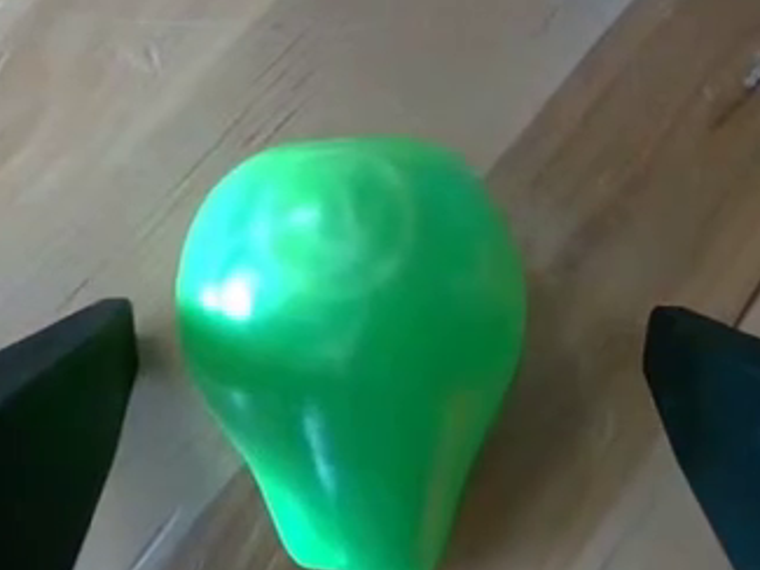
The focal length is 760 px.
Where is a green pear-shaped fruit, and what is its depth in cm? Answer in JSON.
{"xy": [349, 286], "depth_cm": 9.0}
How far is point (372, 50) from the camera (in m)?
0.12
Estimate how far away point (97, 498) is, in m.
0.10
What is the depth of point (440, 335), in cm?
9.2
